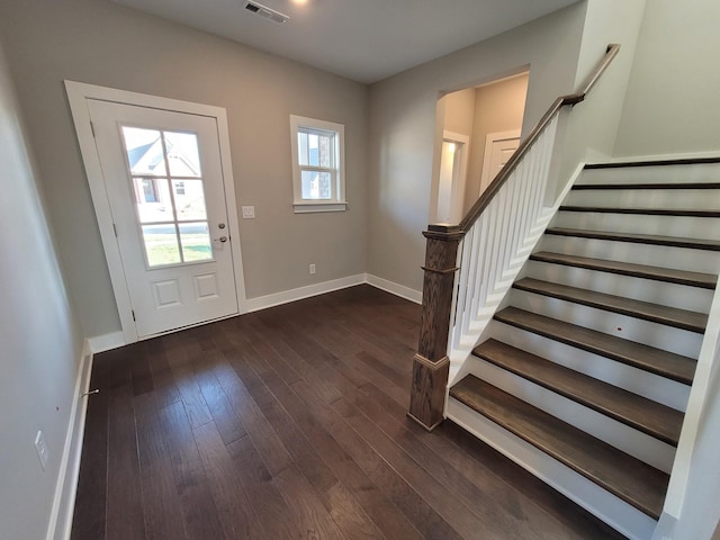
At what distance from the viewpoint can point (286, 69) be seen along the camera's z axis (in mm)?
2922

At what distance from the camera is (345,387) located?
198cm

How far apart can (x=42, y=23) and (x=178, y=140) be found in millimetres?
929

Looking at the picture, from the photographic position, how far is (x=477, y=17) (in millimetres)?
2166

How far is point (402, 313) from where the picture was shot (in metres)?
3.20

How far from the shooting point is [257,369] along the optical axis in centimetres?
217

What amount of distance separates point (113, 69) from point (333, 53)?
181cm

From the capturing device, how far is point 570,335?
1557 mm

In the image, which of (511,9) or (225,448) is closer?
(225,448)

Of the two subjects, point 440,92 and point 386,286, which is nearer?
point 440,92

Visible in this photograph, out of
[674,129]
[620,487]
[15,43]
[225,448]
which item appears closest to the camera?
[620,487]

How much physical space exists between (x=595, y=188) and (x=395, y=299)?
7.24ft

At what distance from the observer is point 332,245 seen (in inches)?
148

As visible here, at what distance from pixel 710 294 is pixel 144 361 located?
11.8 ft

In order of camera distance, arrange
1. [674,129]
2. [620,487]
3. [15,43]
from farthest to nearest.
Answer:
[674,129] > [15,43] > [620,487]

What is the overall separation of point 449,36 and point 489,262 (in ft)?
6.80

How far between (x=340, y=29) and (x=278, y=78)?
2.82 ft

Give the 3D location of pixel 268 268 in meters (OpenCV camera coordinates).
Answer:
(-1.05, -0.02, 3.25)

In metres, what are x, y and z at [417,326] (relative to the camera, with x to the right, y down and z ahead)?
(0.59, 0.58, 2.90)

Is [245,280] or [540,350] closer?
[540,350]

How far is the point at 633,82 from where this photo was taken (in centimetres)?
264

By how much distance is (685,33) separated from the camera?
93.5 inches

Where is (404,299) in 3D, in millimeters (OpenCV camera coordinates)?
(563, 378, 3607)
